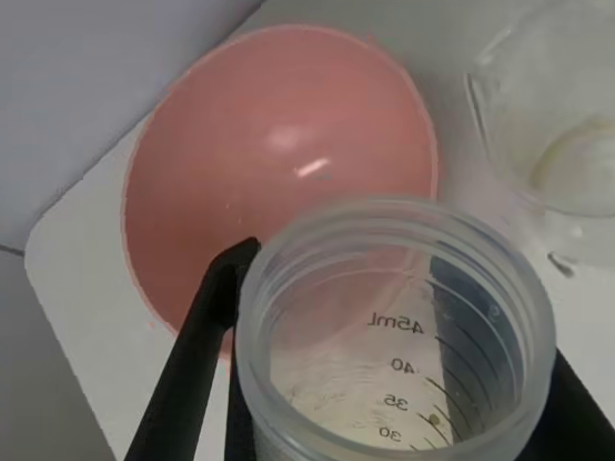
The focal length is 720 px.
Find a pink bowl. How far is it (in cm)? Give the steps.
Pixel: (289, 130)
Edges: (123, 224), (409, 79)
Apparent size = √((409 − 123)² + (224 − 79)²) = 321 px
Real size ≈ 14.5 cm
Distance from the camera = focal length × real size ÷ apparent size = 720 × 14.5 ÷ 321 = 32.5 cm
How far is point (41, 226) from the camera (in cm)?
45.4
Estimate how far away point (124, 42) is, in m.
0.378
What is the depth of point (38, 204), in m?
0.441
